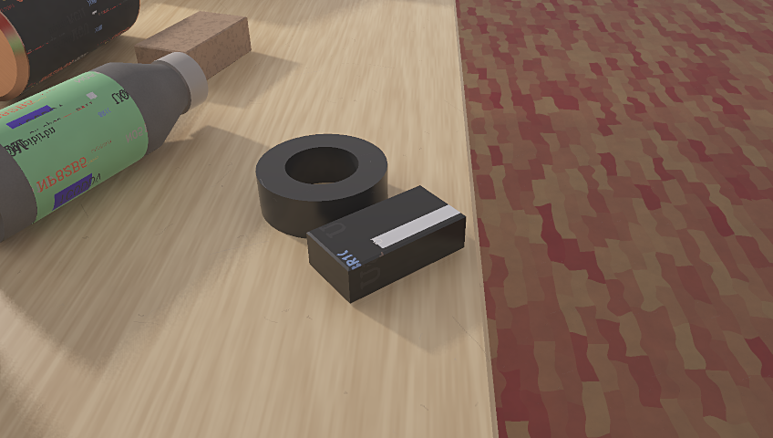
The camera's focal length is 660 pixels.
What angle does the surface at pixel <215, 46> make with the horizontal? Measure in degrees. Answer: 90°
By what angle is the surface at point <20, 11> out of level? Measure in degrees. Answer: 57°
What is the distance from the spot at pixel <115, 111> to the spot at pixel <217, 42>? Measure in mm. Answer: 133 mm
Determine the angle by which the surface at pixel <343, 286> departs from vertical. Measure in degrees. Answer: 0°
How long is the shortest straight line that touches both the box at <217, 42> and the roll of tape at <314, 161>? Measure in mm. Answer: 122 mm
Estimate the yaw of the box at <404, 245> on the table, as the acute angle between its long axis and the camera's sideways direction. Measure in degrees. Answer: 36°
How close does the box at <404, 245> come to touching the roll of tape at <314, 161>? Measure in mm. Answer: 7 mm
